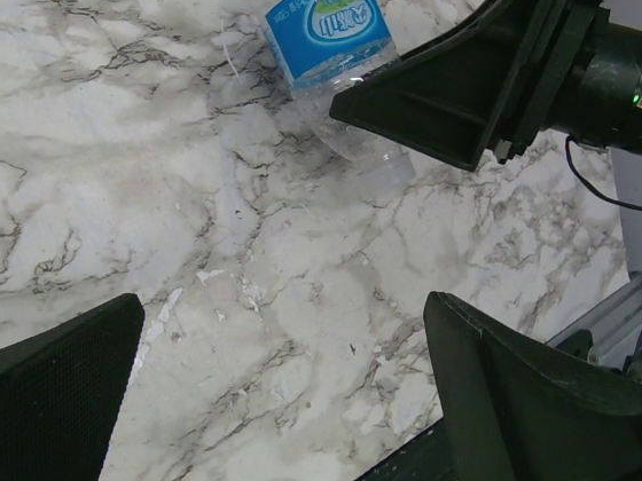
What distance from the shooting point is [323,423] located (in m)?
0.347

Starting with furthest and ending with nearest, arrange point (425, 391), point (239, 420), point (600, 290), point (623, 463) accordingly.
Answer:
1. point (600, 290)
2. point (425, 391)
3. point (239, 420)
4. point (623, 463)

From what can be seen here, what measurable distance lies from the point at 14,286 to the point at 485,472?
8.72 inches

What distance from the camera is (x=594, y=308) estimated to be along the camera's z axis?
62.6 centimetres

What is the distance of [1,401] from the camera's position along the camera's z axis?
3.02 inches

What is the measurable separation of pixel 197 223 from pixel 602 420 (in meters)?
0.253

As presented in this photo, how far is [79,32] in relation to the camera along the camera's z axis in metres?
0.255

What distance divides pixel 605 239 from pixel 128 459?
24.77 inches

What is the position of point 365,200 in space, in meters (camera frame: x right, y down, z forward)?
(0.033, -0.030, 0.381)

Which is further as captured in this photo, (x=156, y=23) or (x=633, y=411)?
(x=156, y=23)

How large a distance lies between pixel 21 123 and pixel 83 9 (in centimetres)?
7.1

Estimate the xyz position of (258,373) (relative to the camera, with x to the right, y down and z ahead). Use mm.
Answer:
(-40, 85, 315)

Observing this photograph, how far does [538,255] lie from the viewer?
21.39 inches

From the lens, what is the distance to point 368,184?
15.11 inches

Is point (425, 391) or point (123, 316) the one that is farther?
point (425, 391)

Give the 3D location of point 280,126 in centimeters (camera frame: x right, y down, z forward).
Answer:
(-2.8, -7.7, 33.4)

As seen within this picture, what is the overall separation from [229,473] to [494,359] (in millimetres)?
247

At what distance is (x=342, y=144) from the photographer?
0.302 meters

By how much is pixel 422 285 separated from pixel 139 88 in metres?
0.266

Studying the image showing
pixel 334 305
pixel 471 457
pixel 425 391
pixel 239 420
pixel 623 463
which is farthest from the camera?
pixel 425 391

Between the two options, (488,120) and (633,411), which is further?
(488,120)

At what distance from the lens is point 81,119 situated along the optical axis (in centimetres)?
25.3

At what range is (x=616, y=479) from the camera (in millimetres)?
64
